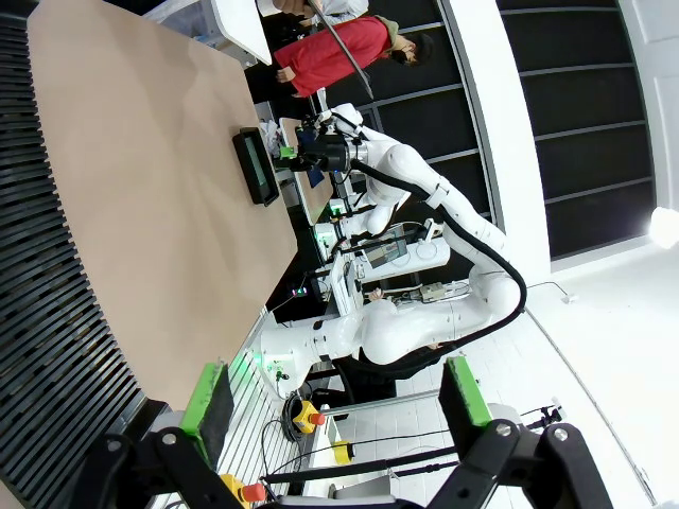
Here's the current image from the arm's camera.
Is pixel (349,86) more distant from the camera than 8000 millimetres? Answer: nope
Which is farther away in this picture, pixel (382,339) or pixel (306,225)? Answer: pixel (306,225)
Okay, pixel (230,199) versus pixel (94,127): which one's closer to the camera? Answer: pixel (94,127)
